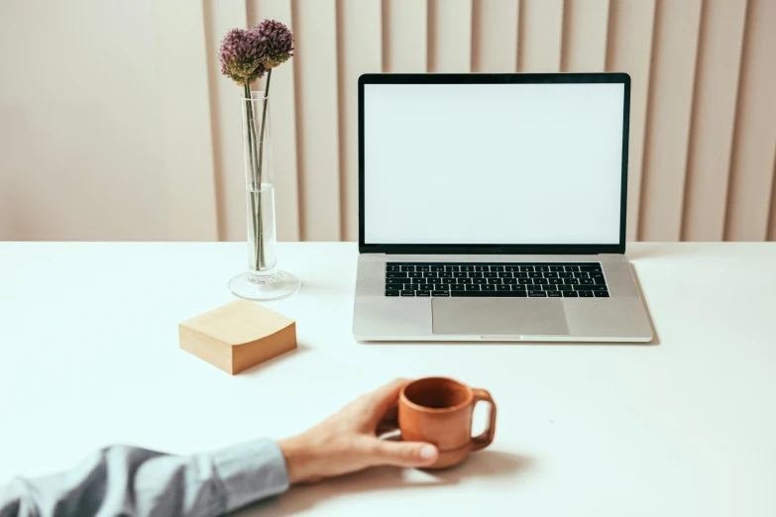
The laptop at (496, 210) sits 1.75 m from the camera.
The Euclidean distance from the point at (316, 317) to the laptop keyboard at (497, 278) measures 0.23 m.
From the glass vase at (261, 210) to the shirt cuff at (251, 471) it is 0.48 m.
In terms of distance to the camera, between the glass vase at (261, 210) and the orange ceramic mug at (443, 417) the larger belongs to the glass vase.
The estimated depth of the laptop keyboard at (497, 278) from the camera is 1.68 m.
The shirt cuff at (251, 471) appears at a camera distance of 1.26 m.
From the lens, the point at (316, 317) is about 1.63 m away.
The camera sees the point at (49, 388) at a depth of 1.46 m.
